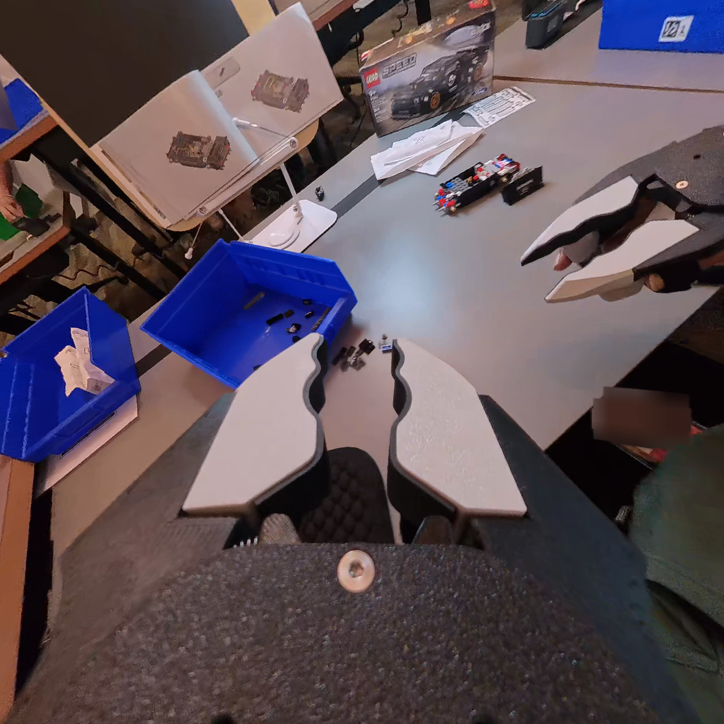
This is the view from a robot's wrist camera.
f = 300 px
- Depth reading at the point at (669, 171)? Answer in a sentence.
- It's about 0.221 m away.
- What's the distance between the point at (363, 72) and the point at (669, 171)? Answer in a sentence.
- It comes to 0.658 m.
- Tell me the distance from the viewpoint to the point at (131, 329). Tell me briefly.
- About 0.709 m.
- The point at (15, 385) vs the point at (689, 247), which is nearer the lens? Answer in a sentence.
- It's the point at (689, 247).
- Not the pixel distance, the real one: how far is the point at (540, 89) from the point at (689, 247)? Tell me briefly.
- 0.658 m
